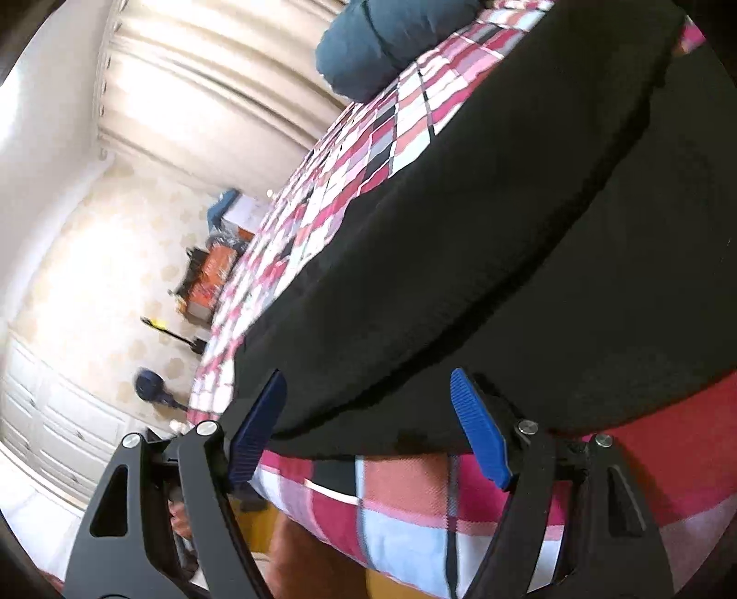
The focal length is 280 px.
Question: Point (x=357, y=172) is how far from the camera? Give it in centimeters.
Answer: 41.9 centimeters.

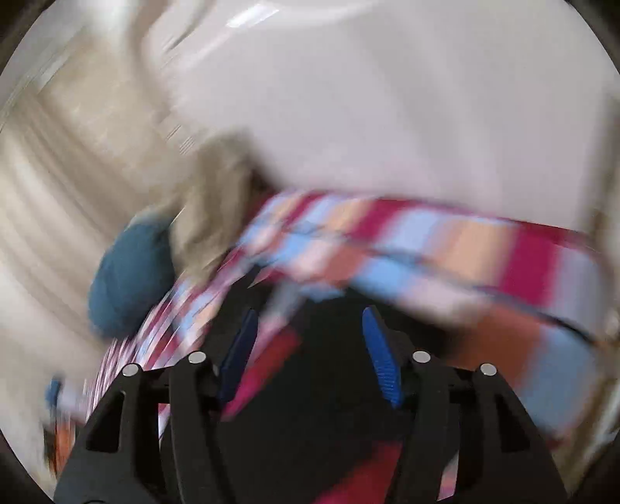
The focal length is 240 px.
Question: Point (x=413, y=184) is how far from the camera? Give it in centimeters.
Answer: 25.0 centimeters.

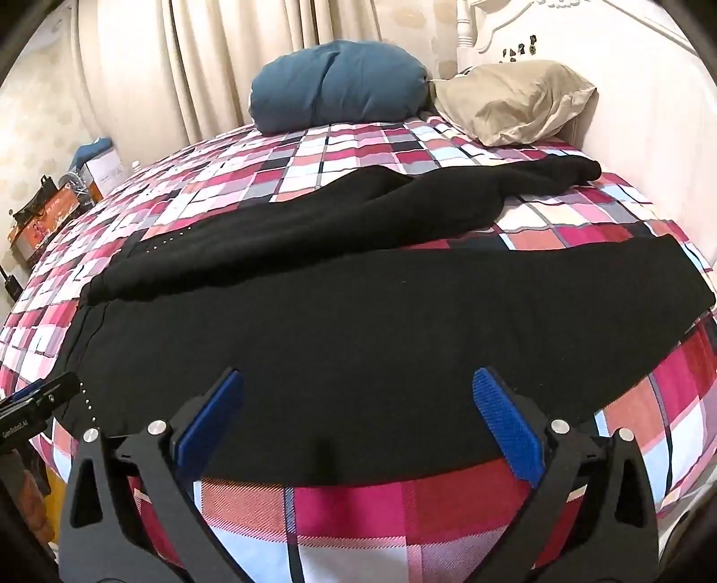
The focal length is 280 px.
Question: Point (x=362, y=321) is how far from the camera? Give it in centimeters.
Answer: 19.5 centimeters.

